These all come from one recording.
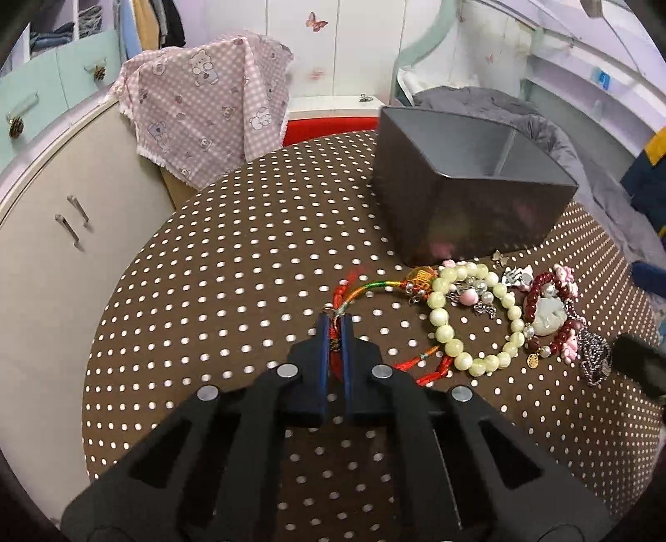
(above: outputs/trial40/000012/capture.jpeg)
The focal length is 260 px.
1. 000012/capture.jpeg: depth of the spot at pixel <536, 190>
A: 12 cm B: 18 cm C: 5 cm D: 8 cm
A: 12 cm
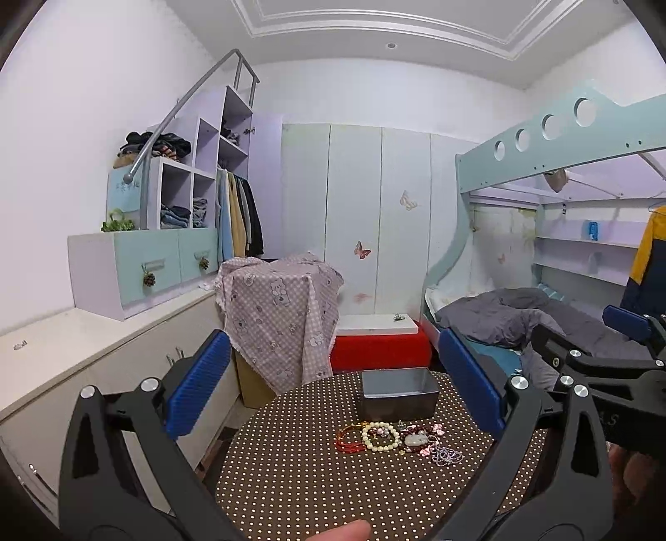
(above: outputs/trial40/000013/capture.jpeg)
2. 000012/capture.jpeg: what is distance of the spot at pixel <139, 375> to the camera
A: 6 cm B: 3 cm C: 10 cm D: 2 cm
C: 10 cm
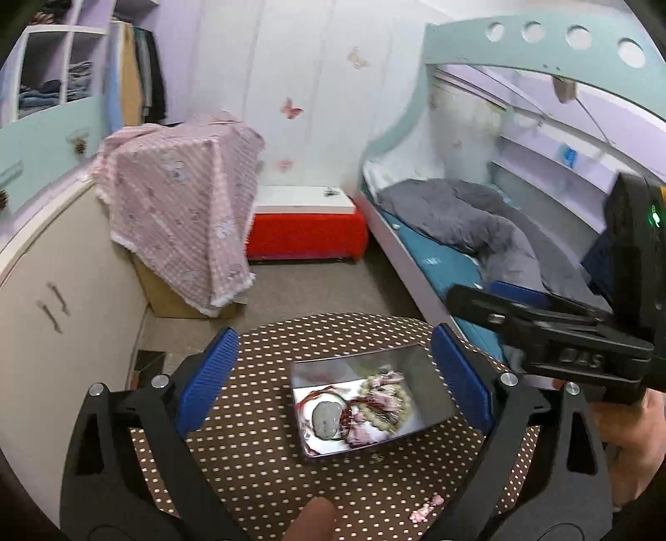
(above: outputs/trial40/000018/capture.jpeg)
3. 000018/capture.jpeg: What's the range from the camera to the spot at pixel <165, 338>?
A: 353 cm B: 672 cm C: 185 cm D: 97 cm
D: 97 cm
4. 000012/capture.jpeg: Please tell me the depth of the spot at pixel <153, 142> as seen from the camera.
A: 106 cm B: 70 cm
B: 70 cm
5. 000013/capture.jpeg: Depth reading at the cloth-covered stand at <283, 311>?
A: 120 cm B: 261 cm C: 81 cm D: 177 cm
A: 120 cm
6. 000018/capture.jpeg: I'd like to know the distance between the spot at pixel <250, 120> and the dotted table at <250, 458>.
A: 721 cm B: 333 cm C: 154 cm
C: 154 cm
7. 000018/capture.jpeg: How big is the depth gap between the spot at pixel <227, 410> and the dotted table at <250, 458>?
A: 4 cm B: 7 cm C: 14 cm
A: 4 cm
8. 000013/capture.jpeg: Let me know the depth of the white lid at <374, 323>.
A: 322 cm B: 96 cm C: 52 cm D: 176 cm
D: 176 cm
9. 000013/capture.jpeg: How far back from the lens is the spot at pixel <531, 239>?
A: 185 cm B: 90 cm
A: 185 cm
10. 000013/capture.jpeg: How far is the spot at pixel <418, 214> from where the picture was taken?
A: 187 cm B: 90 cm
A: 187 cm
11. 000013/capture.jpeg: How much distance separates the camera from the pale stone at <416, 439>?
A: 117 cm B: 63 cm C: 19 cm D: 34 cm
D: 34 cm
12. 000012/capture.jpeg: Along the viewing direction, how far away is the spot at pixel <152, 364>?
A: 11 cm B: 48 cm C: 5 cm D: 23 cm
A: 11 cm
